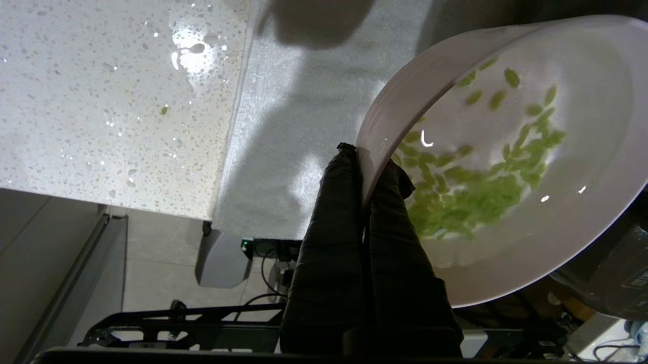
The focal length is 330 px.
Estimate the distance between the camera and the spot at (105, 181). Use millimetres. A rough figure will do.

311 mm

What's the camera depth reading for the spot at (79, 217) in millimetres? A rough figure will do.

938 mm

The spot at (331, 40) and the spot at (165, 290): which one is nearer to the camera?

the spot at (331, 40)

